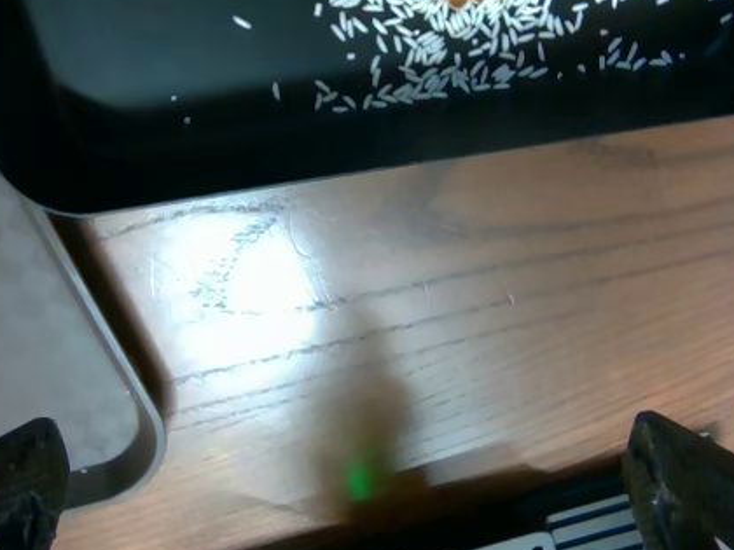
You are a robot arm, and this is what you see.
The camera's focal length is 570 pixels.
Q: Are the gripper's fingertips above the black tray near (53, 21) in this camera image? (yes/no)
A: No.
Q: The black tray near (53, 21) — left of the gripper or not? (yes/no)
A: Yes
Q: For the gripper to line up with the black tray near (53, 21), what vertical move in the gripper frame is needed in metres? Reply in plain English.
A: Estimate: 0.065 m up.
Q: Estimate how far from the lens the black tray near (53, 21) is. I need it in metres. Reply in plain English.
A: It's about 0.190 m away.
